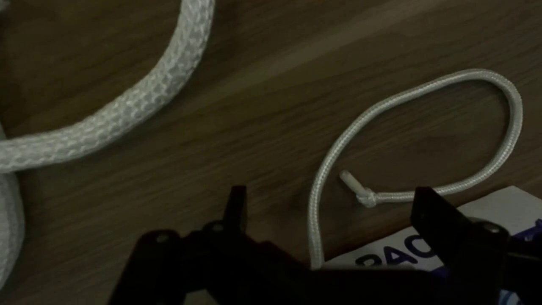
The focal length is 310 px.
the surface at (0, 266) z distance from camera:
0.163 m
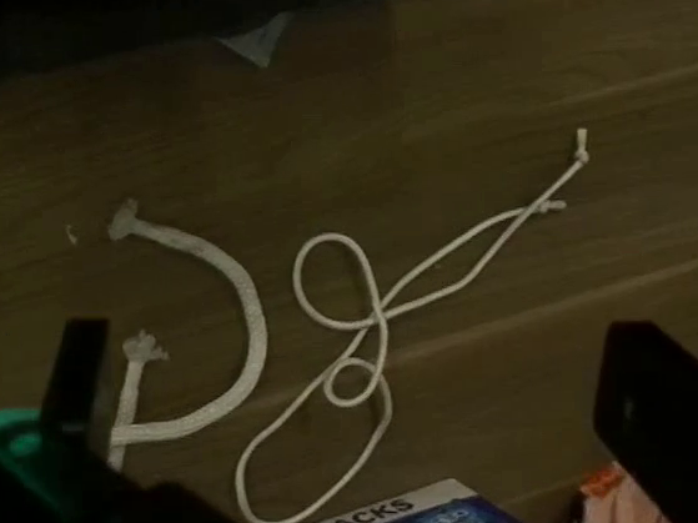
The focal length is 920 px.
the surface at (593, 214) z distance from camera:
0.822 m
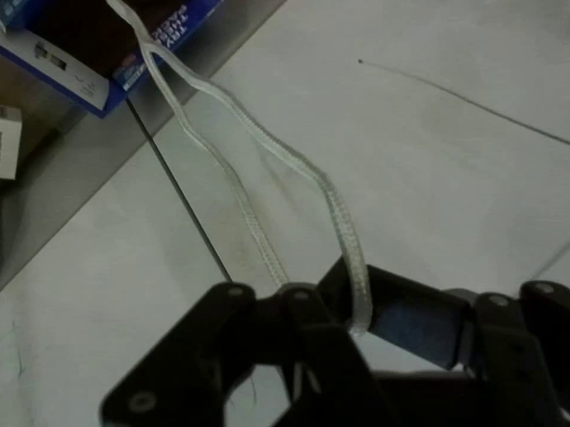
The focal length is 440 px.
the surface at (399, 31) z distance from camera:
0.473 m
